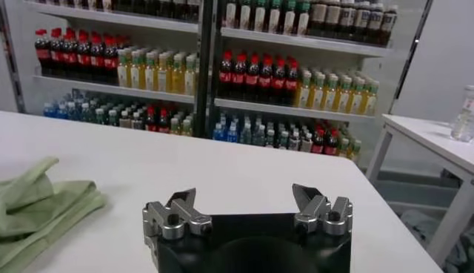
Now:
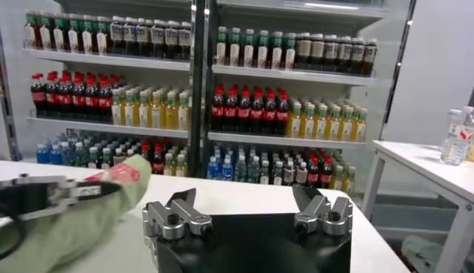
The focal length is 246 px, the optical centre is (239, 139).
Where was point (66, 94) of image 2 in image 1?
[71, 53]
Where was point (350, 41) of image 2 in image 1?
[369, 7]
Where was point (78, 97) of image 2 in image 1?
[83, 56]
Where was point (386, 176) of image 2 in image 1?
[391, 152]
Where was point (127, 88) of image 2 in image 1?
[133, 49]
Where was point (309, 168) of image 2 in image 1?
[315, 139]
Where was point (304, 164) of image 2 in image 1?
[310, 135]
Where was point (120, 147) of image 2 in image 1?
[126, 110]
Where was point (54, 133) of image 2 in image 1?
[60, 93]
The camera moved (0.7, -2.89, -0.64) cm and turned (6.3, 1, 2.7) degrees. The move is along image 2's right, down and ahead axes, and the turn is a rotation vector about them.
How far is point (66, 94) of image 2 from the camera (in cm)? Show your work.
Same point in image 1: (71, 53)
Lens distortion: small
With the camera's turn undone = (71, 53) rotated by (-6.3, -1, -2.7) degrees = (67, 89)
Disparity in y = 89 - 94 = -5 px, too small to triangulate
Depth ~ 130.6 cm
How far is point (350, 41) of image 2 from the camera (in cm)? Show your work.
Same point in image 1: (369, 7)
Lens distortion: small
With the camera's turn undone = (369, 7) rotated by (-6.3, -1, -2.7) degrees = (352, 36)
Disparity in y = 36 - 41 = -5 px, too small to triangulate
Depth ~ 127.1 cm
